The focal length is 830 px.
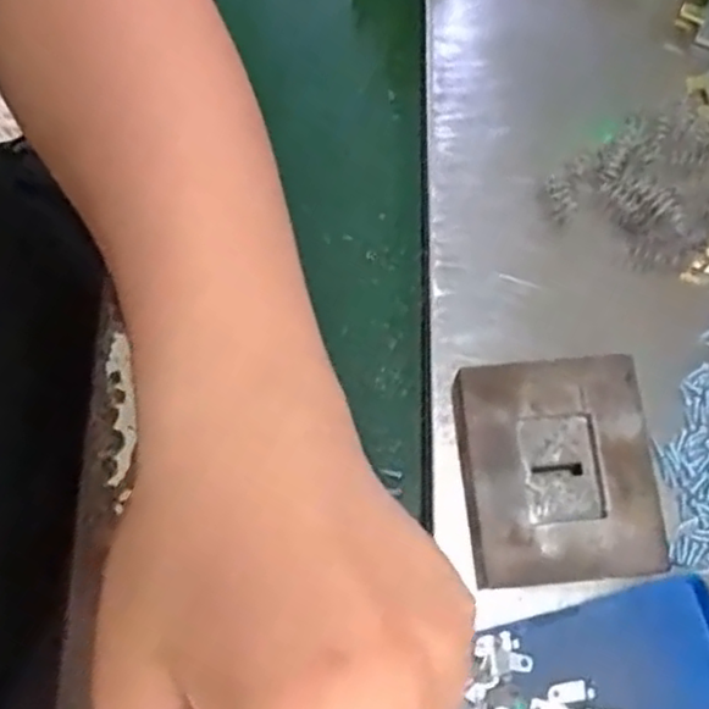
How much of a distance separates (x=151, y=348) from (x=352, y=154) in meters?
0.19

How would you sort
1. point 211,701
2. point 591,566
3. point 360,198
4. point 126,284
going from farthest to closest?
point 360,198 > point 591,566 > point 126,284 > point 211,701

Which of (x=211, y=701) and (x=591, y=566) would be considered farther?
(x=591, y=566)

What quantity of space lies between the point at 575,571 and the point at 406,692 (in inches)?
4.37

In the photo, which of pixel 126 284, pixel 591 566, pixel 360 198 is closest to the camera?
pixel 126 284

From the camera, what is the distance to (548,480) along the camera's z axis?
29.3cm

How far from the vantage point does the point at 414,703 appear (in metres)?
0.18

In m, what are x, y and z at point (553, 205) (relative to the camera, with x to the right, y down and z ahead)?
(0.082, -0.060, 0.344)

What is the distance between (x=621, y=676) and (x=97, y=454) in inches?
8.60

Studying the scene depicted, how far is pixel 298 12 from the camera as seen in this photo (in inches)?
16.38

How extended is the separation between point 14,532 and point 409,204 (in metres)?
0.22

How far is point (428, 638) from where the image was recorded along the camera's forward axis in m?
0.19

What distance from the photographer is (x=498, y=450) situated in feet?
0.96

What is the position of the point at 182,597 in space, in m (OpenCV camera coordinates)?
(-0.040, 0.056, 0.190)

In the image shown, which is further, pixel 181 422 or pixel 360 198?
pixel 360 198

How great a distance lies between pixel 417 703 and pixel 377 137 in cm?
27.4

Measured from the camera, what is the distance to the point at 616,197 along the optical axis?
1.117 ft

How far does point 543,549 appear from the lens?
276mm

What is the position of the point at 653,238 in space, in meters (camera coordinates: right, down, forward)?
(0.120, -0.046, 0.335)

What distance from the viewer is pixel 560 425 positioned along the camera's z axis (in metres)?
0.30

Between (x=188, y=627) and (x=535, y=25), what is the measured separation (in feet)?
1.11

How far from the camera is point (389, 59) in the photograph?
0.40 m

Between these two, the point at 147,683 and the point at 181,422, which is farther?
the point at 181,422
